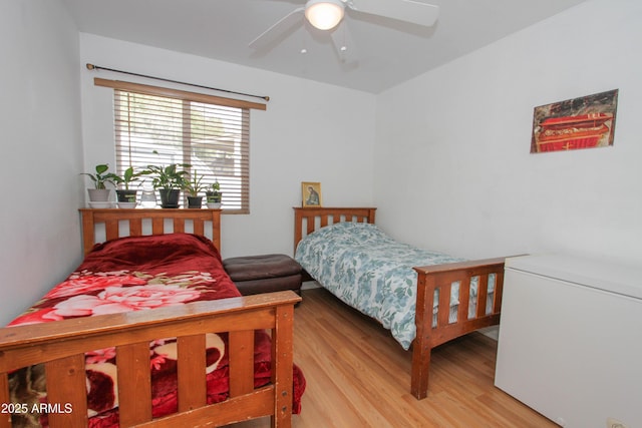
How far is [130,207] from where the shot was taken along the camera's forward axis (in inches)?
93.0

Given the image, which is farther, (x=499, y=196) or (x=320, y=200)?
(x=320, y=200)

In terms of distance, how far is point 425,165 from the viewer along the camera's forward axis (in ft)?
9.55

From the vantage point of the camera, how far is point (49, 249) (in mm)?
1662

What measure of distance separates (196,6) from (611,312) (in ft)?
9.42

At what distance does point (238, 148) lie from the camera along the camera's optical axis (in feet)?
9.79

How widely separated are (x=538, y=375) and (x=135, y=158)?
3.24m

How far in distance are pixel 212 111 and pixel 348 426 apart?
9.13 ft

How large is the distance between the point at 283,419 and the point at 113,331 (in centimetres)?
68

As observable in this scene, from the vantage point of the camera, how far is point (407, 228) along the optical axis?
3.14 metres

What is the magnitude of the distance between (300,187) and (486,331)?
2.21 m

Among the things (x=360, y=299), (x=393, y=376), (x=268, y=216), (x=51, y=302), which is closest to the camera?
(x=51, y=302)

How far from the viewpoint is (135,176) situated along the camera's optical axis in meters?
2.44

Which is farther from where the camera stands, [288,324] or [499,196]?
[499,196]

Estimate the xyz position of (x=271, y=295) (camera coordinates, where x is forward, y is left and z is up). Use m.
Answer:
(1.08, 0.19, -0.30)

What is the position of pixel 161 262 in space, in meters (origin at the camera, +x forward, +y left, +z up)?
(2.06, 1.15, -0.34)

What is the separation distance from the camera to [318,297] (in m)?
3.11

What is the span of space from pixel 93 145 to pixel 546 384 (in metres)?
3.48

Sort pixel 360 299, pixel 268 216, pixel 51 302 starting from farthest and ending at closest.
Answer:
1. pixel 268 216
2. pixel 360 299
3. pixel 51 302

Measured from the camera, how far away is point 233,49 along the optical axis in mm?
2564

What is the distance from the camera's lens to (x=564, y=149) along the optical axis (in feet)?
6.15

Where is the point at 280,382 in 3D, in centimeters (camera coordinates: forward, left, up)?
(106, 15, -62)

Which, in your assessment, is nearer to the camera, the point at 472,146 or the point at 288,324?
the point at 288,324
